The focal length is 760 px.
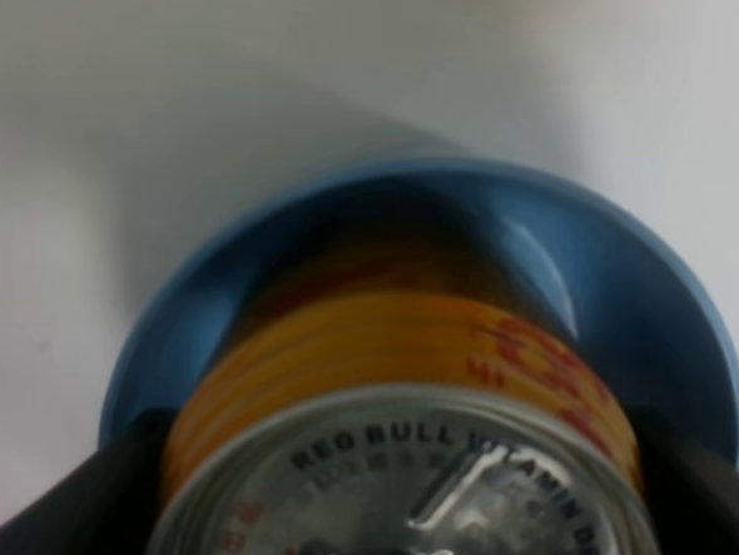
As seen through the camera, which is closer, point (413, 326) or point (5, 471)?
point (413, 326)

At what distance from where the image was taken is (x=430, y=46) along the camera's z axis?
0.17 m

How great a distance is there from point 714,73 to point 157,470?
0.15 metres

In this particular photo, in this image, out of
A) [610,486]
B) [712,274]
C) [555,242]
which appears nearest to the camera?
[610,486]

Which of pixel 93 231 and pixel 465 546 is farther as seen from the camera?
pixel 93 231

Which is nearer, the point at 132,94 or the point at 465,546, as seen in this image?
the point at 465,546

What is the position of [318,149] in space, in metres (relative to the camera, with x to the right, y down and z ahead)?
(-0.012, -0.030, 0.177)

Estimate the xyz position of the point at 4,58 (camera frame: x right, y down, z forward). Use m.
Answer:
(-0.079, -0.048, 0.169)

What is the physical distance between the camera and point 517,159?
0.18 metres

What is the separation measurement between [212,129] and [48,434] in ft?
0.28

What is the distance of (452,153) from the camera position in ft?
0.56

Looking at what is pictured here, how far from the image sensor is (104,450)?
0.10m

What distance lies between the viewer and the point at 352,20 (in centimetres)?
17.0

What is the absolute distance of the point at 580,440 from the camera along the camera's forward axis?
0.08 meters

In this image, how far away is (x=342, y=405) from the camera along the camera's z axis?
7.5 centimetres

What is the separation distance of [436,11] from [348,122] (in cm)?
3.1

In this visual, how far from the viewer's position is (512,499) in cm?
8.1

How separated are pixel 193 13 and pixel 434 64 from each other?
54 mm

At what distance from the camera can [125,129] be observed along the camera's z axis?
0.17 metres

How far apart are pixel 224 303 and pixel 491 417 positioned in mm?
101

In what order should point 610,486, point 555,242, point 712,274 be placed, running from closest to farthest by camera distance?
1. point 610,486
2. point 555,242
3. point 712,274

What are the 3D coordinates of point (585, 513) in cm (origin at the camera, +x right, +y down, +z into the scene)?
(2.3, 2.5, 8.1)

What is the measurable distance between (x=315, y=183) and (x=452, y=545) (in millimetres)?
95
